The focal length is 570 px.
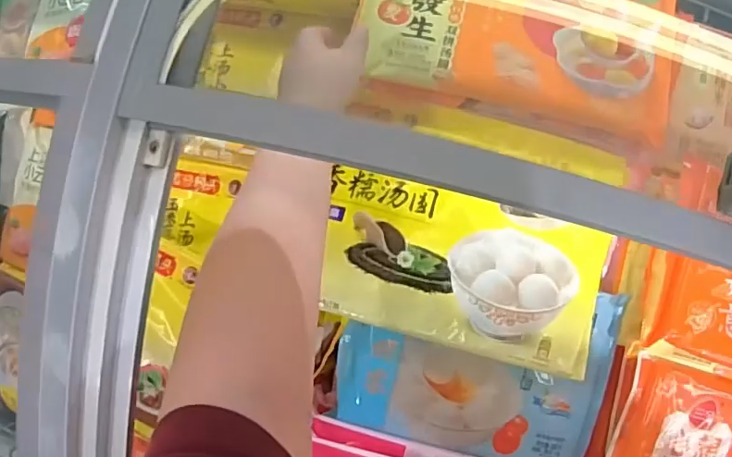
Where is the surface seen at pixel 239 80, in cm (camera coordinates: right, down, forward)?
(-13.6, -15.8, 58.7)

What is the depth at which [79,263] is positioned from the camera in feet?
0.92

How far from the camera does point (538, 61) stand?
442mm

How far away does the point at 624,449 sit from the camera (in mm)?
421

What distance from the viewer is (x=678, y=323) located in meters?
0.41

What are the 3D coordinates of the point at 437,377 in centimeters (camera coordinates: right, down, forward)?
(6.3, 13.3, 49.8)

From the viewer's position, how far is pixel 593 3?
0.43m

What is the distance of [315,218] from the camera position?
0.33 m

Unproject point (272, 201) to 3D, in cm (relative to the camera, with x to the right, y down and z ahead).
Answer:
(-5.1, -1.5, 31.2)

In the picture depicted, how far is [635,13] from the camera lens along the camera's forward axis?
1.405ft

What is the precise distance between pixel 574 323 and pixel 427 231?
5.68 inches

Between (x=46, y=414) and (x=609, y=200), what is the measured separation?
32.4 cm

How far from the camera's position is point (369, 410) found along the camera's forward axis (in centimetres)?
50.2

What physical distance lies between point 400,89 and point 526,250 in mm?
184

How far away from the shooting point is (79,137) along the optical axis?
0.28 meters

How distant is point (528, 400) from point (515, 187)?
0.29 m
